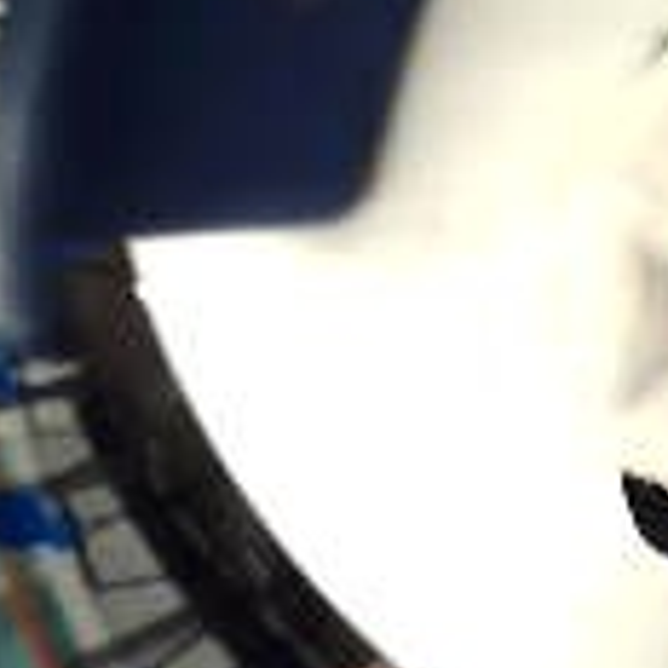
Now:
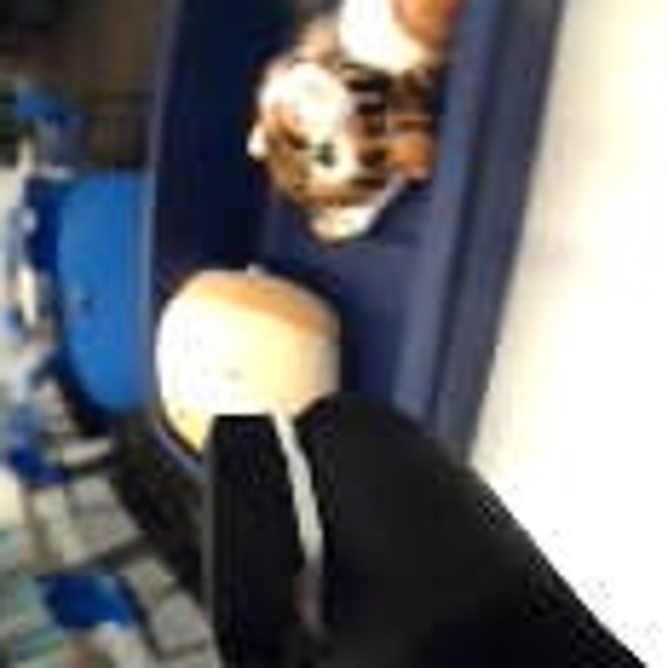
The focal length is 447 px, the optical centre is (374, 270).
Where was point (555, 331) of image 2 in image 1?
out of view
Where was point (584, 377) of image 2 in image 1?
out of view
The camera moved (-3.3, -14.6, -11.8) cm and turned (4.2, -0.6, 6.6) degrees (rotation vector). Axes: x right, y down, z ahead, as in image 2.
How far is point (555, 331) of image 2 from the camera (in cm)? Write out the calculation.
Same point in image 1: out of view, so can't triangulate
Depth ≈ 22.1 cm
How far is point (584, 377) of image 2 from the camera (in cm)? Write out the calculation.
Same point in image 1: out of view, so can't triangulate
Depth ≈ 21.3 cm
